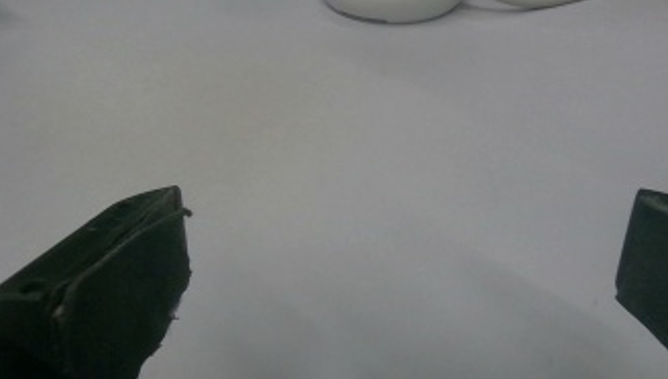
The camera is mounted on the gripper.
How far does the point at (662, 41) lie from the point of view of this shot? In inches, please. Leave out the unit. 11.5
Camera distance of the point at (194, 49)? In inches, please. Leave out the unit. 12.0
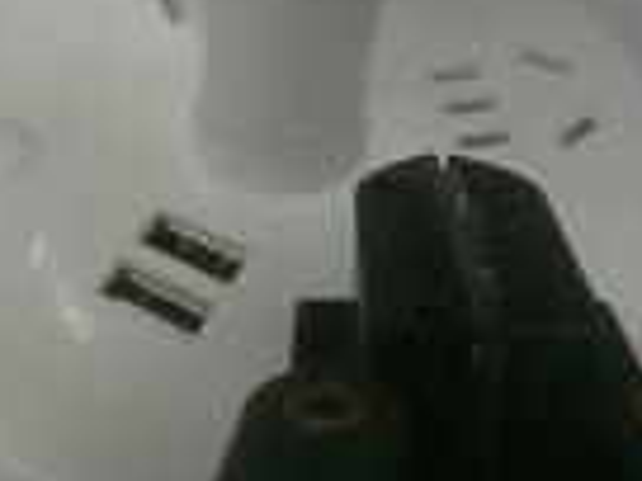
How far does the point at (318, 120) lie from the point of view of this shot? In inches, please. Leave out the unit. 5.0
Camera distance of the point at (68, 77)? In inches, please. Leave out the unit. 5.6
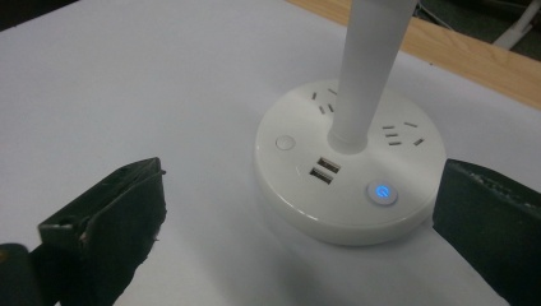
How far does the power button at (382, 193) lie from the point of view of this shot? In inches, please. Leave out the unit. 5.9
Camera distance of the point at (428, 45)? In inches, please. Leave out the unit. 11.9
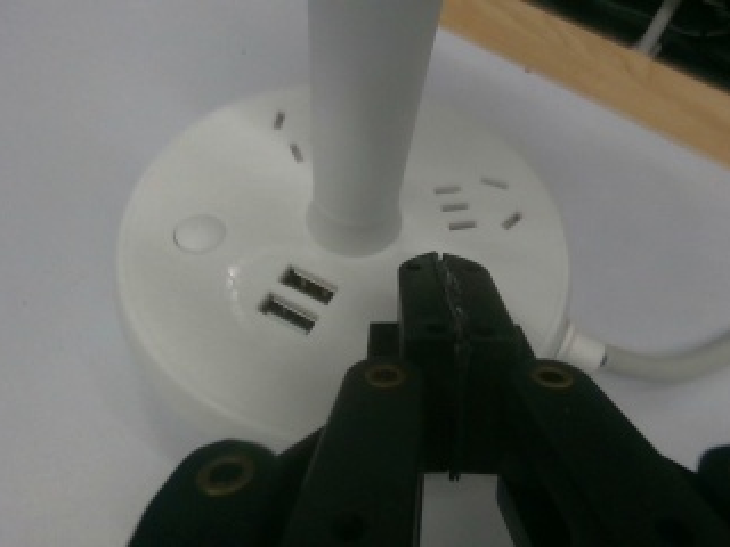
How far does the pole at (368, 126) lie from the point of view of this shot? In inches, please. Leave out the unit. 3.0
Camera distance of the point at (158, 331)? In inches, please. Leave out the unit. 4.3
